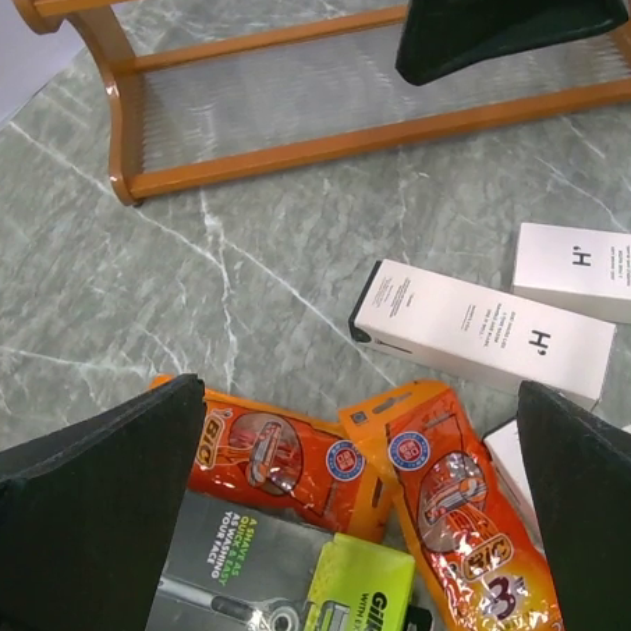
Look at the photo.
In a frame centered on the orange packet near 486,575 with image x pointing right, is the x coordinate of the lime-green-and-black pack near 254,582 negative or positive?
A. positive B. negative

B

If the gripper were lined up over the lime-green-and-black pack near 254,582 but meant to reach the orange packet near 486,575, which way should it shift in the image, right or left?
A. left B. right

B

